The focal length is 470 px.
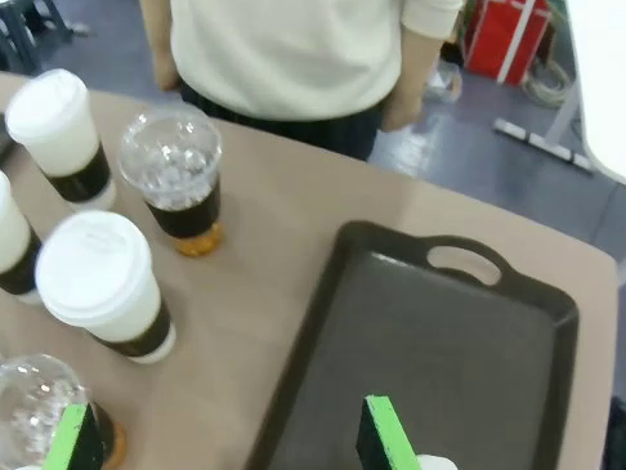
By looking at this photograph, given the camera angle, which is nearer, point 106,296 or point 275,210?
point 106,296

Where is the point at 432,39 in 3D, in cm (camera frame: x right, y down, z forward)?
(16.7, -27.2, 59.8)

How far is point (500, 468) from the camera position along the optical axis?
1.284ft

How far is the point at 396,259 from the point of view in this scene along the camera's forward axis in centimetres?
50.2

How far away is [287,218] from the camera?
528 millimetres

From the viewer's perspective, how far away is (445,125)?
6.034 ft

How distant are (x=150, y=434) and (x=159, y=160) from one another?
25.6cm

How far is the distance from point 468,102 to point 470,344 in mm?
1702

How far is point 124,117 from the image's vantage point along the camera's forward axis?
0.604 metres

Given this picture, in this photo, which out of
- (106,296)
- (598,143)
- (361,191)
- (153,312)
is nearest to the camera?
(106,296)

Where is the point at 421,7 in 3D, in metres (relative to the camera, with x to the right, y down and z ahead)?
(0.145, -0.299, 0.553)

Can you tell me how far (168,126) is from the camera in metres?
0.369

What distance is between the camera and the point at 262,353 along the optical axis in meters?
0.447

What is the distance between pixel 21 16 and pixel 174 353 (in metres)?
2.140

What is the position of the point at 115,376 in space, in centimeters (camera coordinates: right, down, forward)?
(-19.8, 14.1, 42.4)

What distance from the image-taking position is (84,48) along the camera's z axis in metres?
2.039

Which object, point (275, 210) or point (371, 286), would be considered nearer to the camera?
point (371, 286)

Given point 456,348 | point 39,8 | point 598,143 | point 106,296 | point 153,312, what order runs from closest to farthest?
1. point 106,296
2. point 153,312
3. point 456,348
4. point 598,143
5. point 39,8

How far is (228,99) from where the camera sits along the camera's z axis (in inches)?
25.25

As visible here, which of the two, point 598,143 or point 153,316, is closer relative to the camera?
point 153,316

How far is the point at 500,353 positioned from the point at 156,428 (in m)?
0.355

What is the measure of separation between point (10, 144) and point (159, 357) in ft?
1.300

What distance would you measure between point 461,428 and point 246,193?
0.349m
